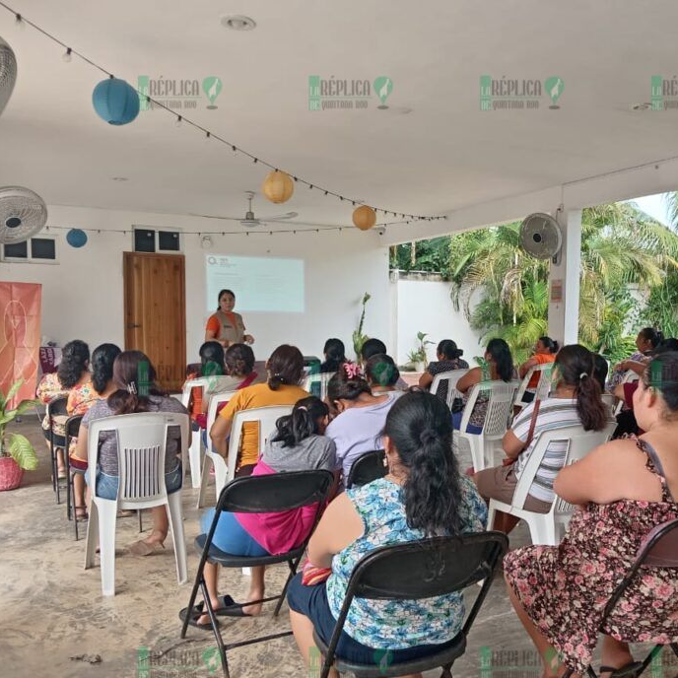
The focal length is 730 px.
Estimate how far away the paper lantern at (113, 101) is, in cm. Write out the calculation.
Edge pixels: (91, 101), (140, 101)
Physical size ~ 24.0 cm
Size in pixels = 140 - 91 = 49 px
Depth = focal length * physical size / size in pixels = 730 * 24.0 / 49 = 357.6 cm
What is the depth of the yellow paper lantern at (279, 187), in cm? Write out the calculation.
Edge pixels: (278, 169), (278, 204)
Physical size ~ 24.8 cm
Size in pixels = 204 - 169 = 35 px
Depth = focal length * physical size / size in pixels = 730 * 24.8 / 35 = 517.3 cm
